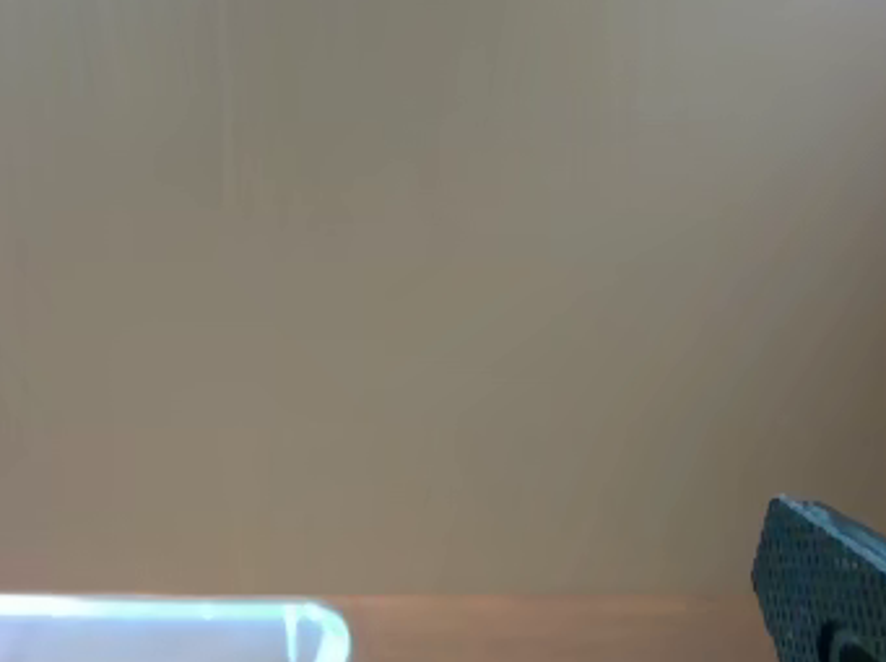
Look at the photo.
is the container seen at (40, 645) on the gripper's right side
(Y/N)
N

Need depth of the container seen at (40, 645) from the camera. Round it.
16 inches

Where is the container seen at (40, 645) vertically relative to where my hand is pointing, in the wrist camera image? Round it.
11 inches down

